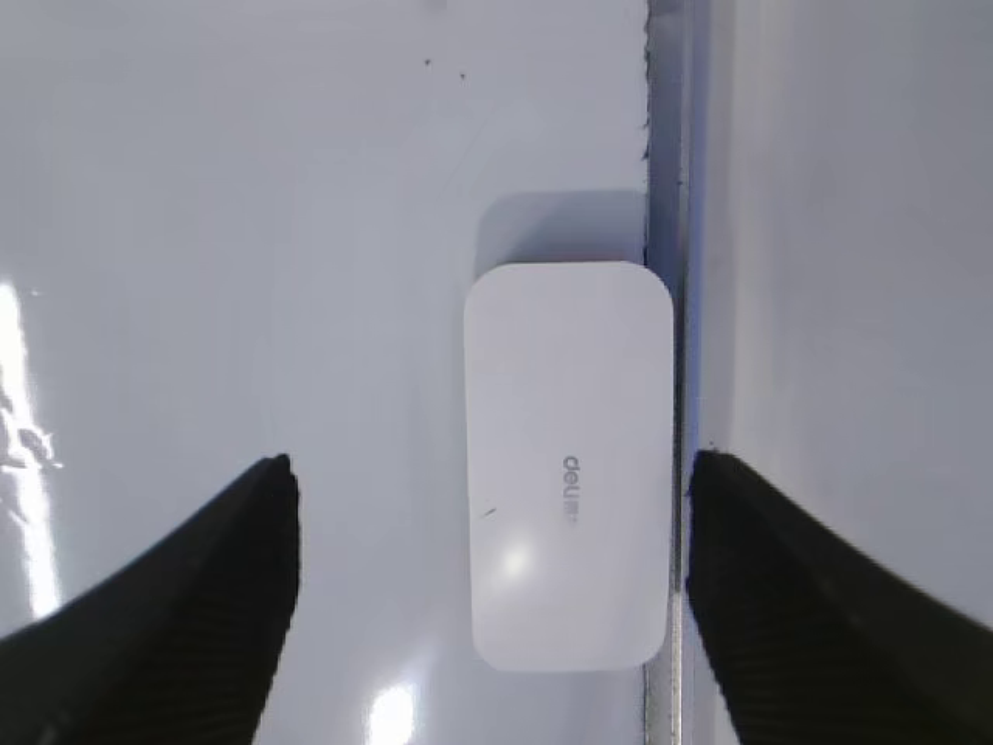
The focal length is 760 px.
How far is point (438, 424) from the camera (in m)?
0.26
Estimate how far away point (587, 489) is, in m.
0.23
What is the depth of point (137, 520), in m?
0.26
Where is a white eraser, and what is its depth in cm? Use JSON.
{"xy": [567, 340], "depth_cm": 22.2}
